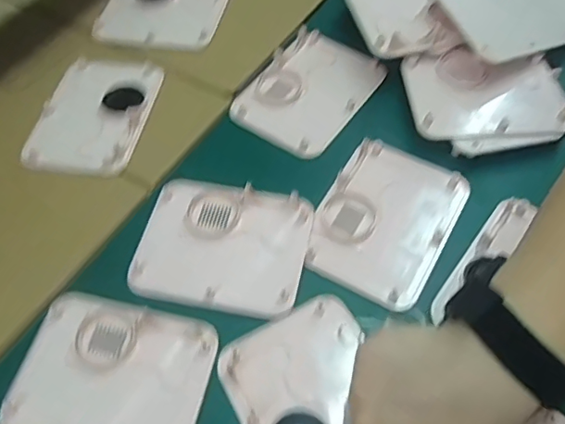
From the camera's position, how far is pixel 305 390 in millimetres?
350

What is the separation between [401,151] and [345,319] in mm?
156

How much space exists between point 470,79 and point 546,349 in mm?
282

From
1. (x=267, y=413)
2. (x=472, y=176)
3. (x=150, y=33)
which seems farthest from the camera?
(x=150, y=33)

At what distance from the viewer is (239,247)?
404 millimetres

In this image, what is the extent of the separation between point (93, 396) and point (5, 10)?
0.455m

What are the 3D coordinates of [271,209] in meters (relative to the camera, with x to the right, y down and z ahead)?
(-0.008, -0.002, 0.419)

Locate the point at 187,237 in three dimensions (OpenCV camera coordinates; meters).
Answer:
(-0.072, 0.019, 0.409)

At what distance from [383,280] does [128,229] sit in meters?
0.200

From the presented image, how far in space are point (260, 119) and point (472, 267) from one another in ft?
0.707

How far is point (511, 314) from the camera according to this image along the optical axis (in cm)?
25.6

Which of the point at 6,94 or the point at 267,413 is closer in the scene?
the point at 267,413

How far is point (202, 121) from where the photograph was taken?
47.3 cm

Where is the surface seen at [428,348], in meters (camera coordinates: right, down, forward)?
(0.074, 0.069, 0.273)

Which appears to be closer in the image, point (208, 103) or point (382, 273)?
point (382, 273)

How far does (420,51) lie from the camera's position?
459mm

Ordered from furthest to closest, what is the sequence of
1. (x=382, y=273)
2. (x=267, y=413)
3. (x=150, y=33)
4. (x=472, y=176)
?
(x=150, y=33)
(x=472, y=176)
(x=382, y=273)
(x=267, y=413)

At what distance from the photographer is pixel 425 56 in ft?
1.527

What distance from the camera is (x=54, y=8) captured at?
1.908 feet

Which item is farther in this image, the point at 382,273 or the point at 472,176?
the point at 472,176

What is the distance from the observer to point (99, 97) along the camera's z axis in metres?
0.482

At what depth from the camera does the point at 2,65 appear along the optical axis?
0.547 m

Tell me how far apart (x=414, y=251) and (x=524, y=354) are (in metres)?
0.153
